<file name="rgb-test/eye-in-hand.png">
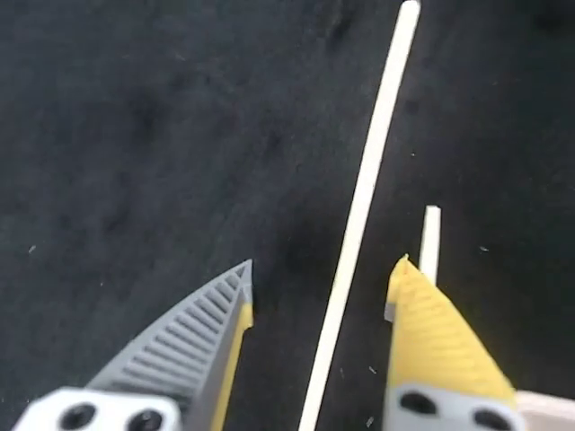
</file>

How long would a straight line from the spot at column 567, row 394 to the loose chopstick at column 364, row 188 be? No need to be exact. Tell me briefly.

About 12 cm.

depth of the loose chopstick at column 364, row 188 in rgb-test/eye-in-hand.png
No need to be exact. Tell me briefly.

Approximately 14 cm.

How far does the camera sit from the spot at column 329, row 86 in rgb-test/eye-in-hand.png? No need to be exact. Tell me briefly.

Looks like 13 cm.

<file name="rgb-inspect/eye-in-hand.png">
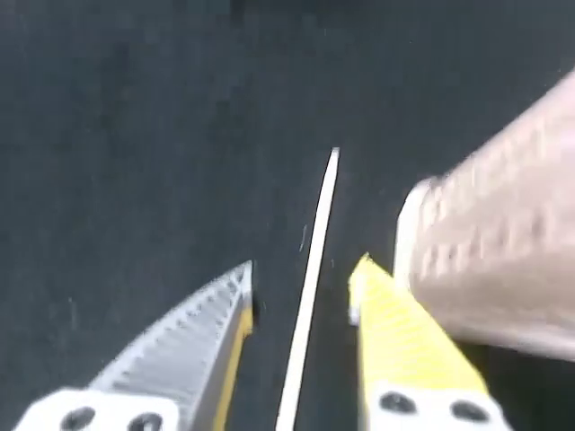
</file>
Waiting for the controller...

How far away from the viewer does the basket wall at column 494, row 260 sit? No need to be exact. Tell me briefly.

I'd estimate 13 cm.

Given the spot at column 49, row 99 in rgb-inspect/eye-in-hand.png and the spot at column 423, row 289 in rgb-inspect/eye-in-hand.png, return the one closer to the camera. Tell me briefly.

Should be the spot at column 423, row 289 in rgb-inspect/eye-in-hand.png.

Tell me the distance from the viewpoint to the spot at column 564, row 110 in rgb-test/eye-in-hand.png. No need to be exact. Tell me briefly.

Depth: 13 cm.

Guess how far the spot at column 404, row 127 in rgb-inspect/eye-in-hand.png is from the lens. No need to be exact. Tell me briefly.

It's roughly 23 cm from the lens.

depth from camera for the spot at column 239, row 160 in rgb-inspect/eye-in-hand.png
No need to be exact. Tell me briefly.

21 cm or so.

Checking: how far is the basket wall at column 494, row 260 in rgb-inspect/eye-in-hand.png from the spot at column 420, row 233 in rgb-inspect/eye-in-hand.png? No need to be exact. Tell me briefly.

6 cm or so.

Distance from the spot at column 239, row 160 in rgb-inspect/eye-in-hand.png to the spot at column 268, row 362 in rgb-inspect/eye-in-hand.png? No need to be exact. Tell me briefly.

approx 10 cm

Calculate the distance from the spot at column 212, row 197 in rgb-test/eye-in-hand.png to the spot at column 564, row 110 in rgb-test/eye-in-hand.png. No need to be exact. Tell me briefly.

The distance is about 12 cm.

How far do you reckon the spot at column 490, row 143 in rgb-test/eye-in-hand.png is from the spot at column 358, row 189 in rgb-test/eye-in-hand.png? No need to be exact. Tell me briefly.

About 5 cm apart.

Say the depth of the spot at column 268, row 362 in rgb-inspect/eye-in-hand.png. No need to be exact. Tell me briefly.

Its depth is about 19 cm.

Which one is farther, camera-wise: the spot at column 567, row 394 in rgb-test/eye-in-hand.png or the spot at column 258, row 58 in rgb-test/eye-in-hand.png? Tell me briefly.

The spot at column 567, row 394 in rgb-test/eye-in-hand.png sits farther back.

